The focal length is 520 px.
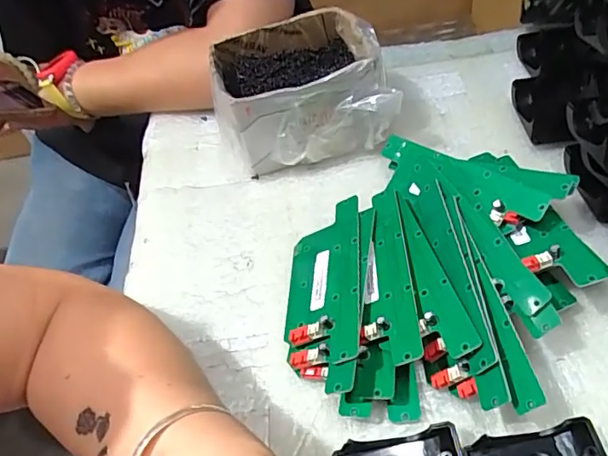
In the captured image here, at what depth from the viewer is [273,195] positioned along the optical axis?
421 mm

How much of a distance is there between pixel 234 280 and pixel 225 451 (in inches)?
6.65

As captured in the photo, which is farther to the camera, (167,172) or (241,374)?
(167,172)

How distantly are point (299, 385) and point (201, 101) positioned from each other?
0.29 meters

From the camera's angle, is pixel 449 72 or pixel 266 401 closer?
pixel 266 401

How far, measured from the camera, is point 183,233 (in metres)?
0.41

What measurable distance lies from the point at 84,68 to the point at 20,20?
0.575 ft

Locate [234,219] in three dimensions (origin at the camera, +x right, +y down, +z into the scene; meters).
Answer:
(-0.054, -0.006, 0.409)

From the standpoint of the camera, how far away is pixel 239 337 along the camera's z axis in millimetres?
347

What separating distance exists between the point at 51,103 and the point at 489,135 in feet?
1.37

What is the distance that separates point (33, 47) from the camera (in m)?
0.64

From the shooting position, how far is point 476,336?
27.4 cm

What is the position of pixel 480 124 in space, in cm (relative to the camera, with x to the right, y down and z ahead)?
(15.3, -9.0, 44.3)

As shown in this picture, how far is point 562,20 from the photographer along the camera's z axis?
468 mm

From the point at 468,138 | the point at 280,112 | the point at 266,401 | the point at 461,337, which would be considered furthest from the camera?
the point at 468,138

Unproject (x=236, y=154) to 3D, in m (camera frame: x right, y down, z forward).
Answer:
(-0.053, -0.058, 0.420)

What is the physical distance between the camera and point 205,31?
0.48 meters

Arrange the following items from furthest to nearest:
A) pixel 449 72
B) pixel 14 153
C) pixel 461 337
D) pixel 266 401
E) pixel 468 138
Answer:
pixel 14 153
pixel 449 72
pixel 468 138
pixel 266 401
pixel 461 337

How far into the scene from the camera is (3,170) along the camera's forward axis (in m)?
1.71

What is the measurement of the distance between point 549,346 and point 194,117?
1.175 feet

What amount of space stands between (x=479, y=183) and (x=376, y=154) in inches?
4.36

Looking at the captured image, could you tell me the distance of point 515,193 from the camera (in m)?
0.33

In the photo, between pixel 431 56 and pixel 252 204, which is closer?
pixel 252 204
